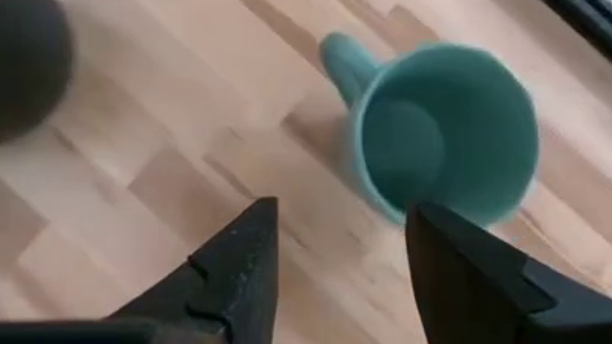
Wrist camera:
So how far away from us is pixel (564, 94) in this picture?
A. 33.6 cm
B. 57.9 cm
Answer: A. 33.6 cm
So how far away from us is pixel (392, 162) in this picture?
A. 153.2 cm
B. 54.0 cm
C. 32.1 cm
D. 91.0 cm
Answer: C. 32.1 cm
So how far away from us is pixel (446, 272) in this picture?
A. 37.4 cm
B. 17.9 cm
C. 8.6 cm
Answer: C. 8.6 cm
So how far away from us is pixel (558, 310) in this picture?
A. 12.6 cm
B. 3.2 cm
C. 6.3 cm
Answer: C. 6.3 cm
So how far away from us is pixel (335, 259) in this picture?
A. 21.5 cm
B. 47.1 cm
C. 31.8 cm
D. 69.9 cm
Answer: C. 31.8 cm
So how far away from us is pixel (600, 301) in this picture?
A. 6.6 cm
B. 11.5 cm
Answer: A. 6.6 cm
